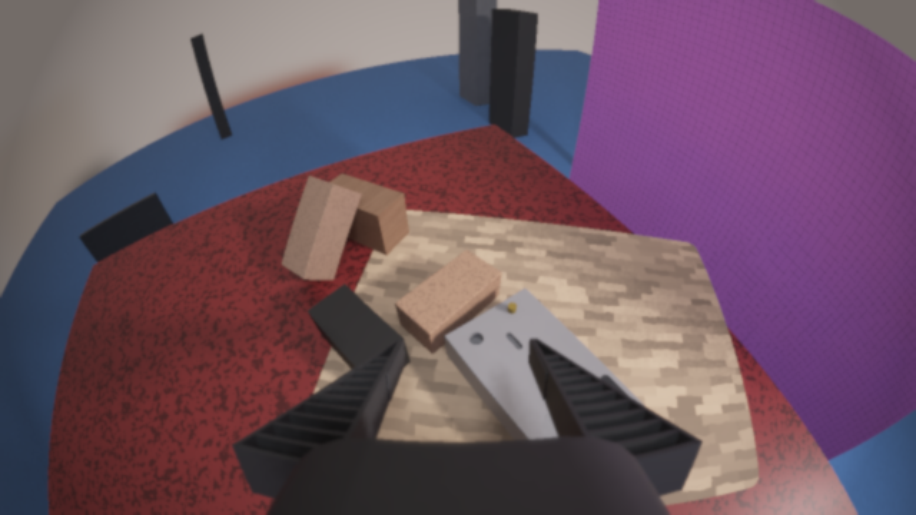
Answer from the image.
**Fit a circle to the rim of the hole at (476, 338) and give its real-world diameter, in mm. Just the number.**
12

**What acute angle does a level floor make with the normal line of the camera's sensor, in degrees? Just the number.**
46

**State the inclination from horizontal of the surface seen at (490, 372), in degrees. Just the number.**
0

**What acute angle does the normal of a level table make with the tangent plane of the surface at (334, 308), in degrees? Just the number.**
90

